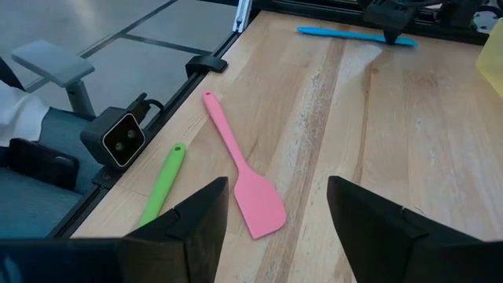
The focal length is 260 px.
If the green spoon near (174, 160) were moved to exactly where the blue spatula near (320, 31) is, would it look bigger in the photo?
no
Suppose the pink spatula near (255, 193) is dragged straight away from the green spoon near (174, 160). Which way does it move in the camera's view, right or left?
right
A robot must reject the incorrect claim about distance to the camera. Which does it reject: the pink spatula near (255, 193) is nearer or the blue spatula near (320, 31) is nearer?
the blue spatula is nearer
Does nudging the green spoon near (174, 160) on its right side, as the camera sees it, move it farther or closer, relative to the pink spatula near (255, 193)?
farther
